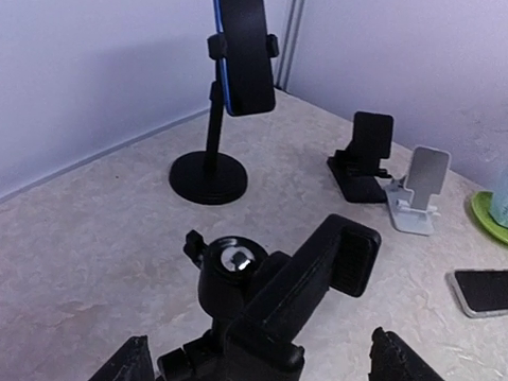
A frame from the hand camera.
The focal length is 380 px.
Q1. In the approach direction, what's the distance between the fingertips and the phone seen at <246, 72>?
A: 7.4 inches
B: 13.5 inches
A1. B

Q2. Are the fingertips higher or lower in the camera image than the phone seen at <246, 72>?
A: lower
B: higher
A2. A

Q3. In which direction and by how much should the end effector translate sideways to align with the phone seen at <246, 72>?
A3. 0.5 inches left

